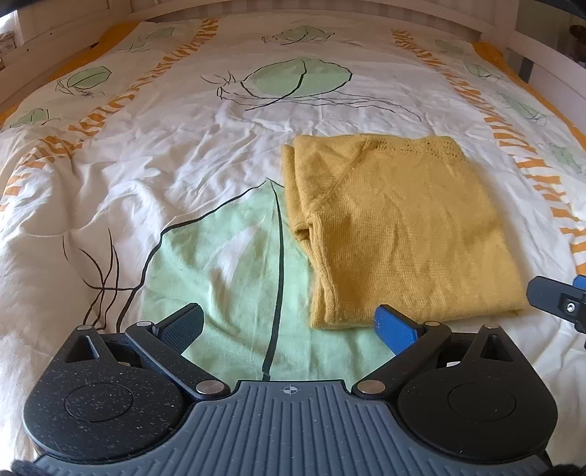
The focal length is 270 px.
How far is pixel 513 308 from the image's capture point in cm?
15.4

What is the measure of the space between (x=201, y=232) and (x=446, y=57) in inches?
41.17

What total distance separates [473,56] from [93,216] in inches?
53.11

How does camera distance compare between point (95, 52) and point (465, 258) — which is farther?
point (95, 52)

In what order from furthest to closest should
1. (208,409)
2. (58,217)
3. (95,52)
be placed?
(95,52), (58,217), (208,409)

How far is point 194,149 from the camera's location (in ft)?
1.093

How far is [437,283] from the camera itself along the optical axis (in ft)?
0.577

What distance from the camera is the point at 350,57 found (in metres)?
0.599

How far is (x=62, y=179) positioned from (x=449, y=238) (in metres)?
0.471

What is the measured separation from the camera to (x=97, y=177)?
11.93 inches

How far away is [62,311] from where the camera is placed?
162 mm

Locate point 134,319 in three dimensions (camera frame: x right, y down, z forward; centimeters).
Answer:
(-12.7, 6.2, 19.1)

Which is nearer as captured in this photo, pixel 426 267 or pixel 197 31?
pixel 426 267

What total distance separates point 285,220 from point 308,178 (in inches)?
1.71

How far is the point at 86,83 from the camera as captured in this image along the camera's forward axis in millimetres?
514

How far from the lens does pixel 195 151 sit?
32.9cm

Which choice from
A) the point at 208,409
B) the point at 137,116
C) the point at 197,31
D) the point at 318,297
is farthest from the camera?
the point at 197,31

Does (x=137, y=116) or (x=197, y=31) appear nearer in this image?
(x=137, y=116)

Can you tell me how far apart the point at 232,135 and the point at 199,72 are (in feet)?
1.230

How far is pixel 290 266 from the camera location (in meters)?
0.218

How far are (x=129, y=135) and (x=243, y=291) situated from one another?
0.359 meters

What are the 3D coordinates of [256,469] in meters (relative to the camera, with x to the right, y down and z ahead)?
(-0.006, 0.041, 0.037)

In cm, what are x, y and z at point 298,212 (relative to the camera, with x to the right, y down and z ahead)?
(0.8, -2.8, 24.1)
